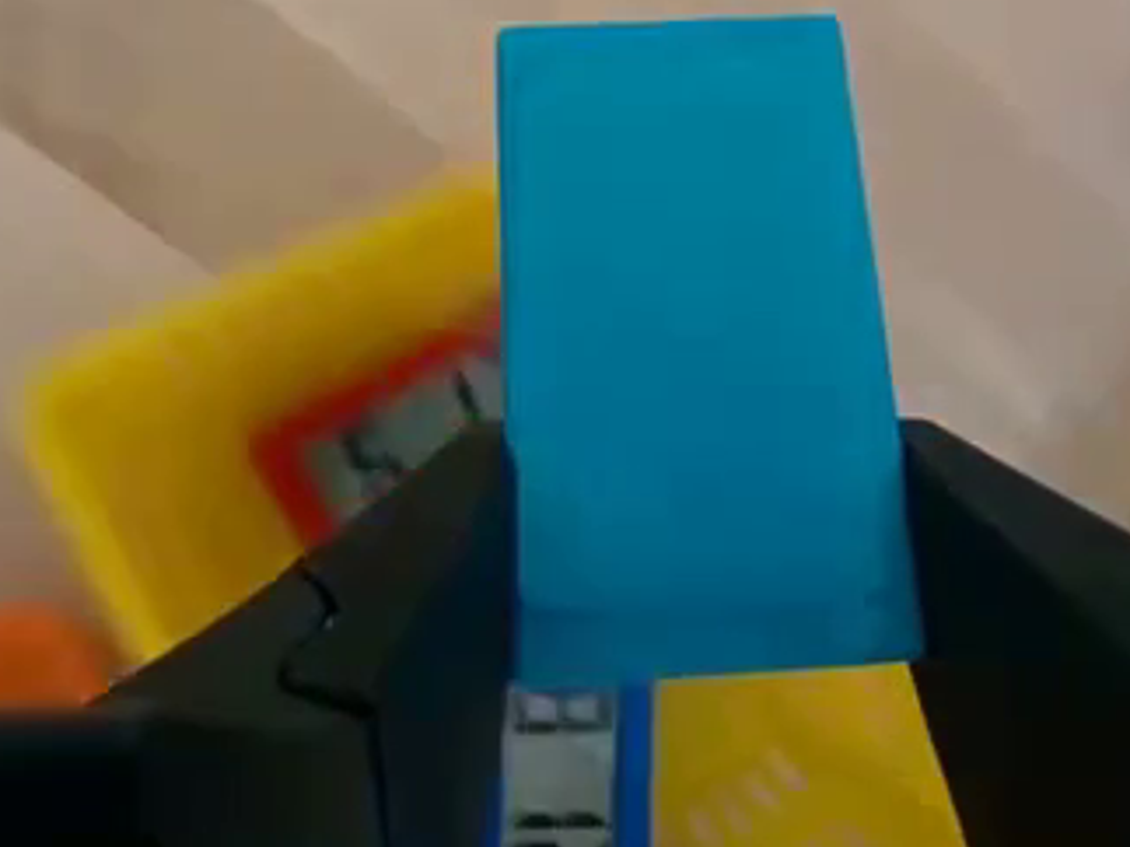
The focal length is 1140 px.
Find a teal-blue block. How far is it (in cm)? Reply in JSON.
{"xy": [701, 425], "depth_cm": 9.7}
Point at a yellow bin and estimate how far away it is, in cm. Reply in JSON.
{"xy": [802, 813], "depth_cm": 22.4}
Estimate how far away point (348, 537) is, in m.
0.08
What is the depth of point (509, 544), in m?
0.09
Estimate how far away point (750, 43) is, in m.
0.11
